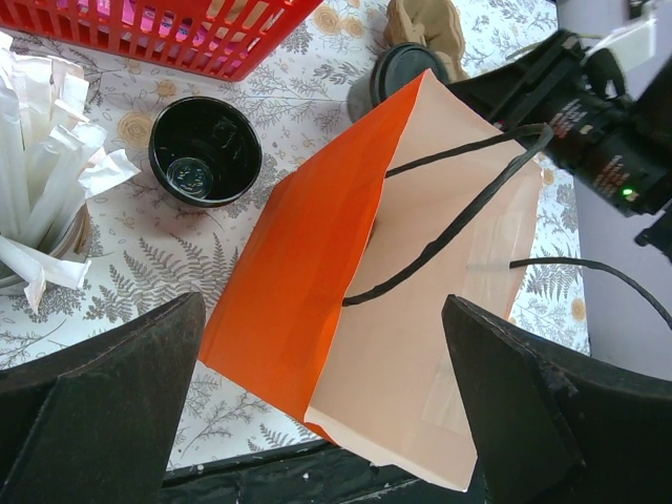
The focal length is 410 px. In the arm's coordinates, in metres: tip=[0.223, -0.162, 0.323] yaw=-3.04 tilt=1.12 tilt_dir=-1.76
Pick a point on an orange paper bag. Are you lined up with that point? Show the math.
Orange paper bag: pixel (362, 372)
Going straight down, the gripper lands at: (174, 317)
Error right in the image ≈ 0.130 m
Error up in the image ≈ -0.046 m
Image right, in the arm's axes = (cos(yaw), sin(yaw)) = (cos(-3.04), sin(-3.04)) = (-0.995, -0.101)
Image up, in the arm's axes = (-sin(yaw), cos(yaw)) = (0.101, -0.995)
Move = error right × image right + error up × image up = 0.130 × (-0.995, -0.101) + (-0.046) × (0.101, -0.995) = (-0.134, 0.033) m
Target = tip + move = (0.223, -0.162) + (-0.134, 0.033) = (0.089, -0.129) m
Length of the move = √((-0.134)² + 0.033²) = 0.138 m
Lined up (within 0.02 m)? 0.138 ≥ 0.02, so no
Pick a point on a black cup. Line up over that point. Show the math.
Black cup: pixel (204, 144)
Going straight down, the gripper lands at: (174, 317)
Error right in the image ≈ 0.009 m
Error up in the image ≈ 0.164 m
Image right, in the arm's axes = (cos(yaw), sin(yaw)) = (cos(-3.04), sin(-3.04)) = (-0.995, -0.101)
Image up, in the arm's axes = (-sin(yaw), cos(yaw)) = (0.101, -0.995)
Move = error right × image right + error up × image up = 0.009 × (-0.995, -0.101) + 0.164 × (0.101, -0.995) = (0.008, -0.164) m
Target = tip + move = (0.223, -0.162) + (0.008, -0.164) = (0.231, -0.326) m
Length of the move = √(0.008² + (-0.164)²) = 0.164 m
Lined up before the move (within 0.02 m)? 0.164 ≥ 0.02, so no
